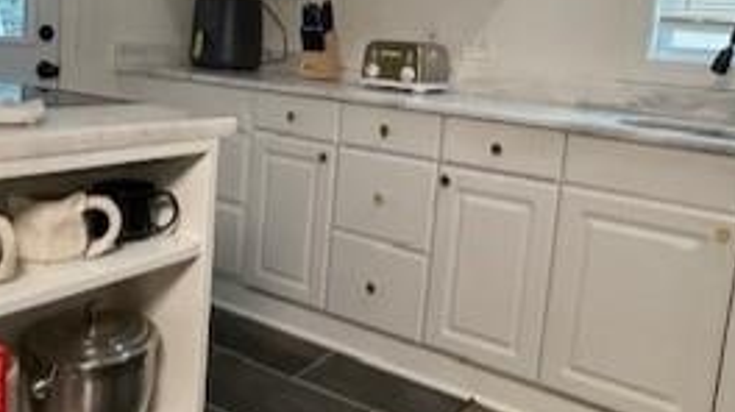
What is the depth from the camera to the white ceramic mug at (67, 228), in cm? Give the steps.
Edges: (15, 236), (122, 220)
Real size parallel to the image plane ≈ 15.7 cm
Size in pixels = sqrt((122 - 15)^2 + (236 - 220)^2) = 108 px
Focal length ≈ 740 px
Distance = focal length * real size / size in pixels = 740 * 15.7 / 108 = 107.6 cm
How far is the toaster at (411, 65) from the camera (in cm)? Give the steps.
Edges: (360, 65), (451, 69)
Real size parallel to the image plane ≈ 34.3 cm
Size in pixels = sqrt((451 - 360)^2 + (69 - 65)^2) = 91 px
Distance = focal length * real size / size in pixels = 740 * 34.3 / 91 = 278.9 cm
